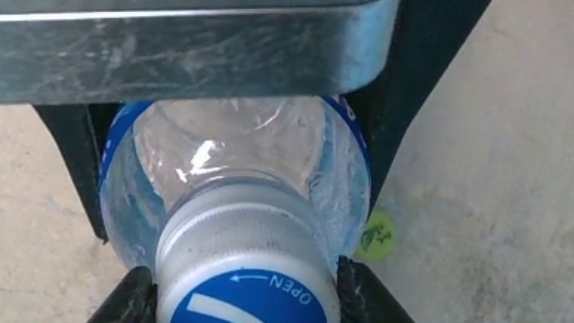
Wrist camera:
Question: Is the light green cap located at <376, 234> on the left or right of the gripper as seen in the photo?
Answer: Pretty sure it's right.

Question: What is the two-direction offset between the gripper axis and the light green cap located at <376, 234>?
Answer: It's 77 millimeters right and 162 millimeters down.

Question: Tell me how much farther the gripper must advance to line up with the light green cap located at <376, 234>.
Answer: Around 202 millimeters to go.

